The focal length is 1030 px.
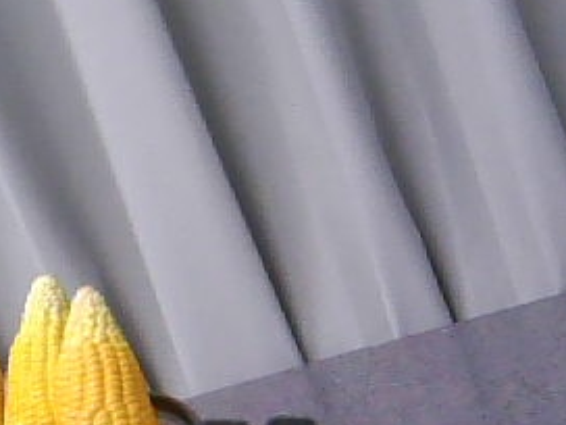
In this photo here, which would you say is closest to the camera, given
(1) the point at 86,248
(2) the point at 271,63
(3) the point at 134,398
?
(3) the point at 134,398

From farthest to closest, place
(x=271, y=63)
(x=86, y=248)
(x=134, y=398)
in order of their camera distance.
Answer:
(x=86, y=248)
(x=271, y=63)
(x=134, y=398)

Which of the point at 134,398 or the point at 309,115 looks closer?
the point at 134,398

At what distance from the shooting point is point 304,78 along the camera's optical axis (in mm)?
767

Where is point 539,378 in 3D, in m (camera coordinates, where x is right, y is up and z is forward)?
(0.166, -0.107, 0.669)

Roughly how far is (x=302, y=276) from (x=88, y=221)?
0.588ft

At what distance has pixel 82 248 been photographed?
0.833 meters

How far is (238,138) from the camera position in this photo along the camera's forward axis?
79.0 cm

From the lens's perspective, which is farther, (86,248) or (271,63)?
(86,248)

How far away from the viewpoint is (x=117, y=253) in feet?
2.752

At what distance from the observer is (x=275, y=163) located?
79.4 cm

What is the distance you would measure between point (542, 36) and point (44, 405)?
442mm

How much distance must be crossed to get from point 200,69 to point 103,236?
16.4 cm

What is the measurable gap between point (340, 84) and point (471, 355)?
0.217m

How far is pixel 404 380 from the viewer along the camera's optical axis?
74.0 centimetres

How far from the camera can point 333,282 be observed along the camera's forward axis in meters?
0.820

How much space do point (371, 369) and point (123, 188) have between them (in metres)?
0.239

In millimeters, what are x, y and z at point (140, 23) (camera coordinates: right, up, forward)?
(-105, 138, 758)

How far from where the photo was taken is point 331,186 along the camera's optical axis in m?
0.791

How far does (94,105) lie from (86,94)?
0.042 feet

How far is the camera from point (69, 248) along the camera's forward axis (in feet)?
2.718

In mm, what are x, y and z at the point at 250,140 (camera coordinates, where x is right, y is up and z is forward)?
(-25, 55, 789)
